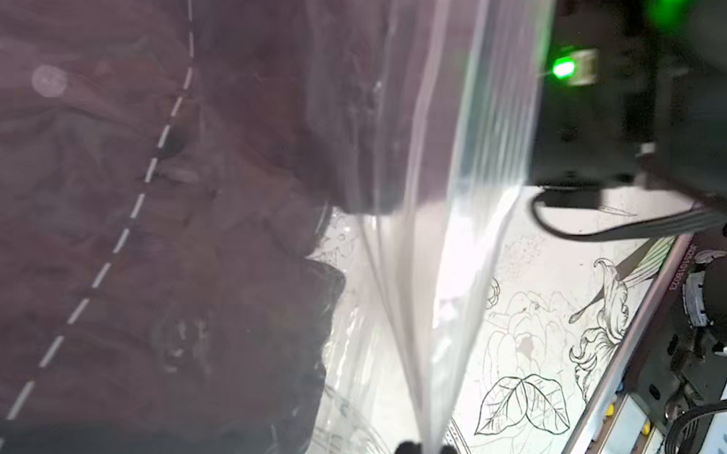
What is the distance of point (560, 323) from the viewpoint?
11.76 inches

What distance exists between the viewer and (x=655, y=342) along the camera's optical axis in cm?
31.1

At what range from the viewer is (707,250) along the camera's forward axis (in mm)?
342

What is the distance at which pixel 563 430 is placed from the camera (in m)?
0.29

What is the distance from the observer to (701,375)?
1.035 ft

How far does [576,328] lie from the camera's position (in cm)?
30.1

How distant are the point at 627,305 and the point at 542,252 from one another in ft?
0.26

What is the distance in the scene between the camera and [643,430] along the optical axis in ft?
1.00

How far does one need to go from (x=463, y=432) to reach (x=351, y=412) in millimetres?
65

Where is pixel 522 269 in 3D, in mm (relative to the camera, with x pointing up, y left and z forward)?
(-25, -101, 296)

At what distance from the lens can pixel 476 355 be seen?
10.90 inches

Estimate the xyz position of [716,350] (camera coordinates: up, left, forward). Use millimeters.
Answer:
(-84, -255, 320)
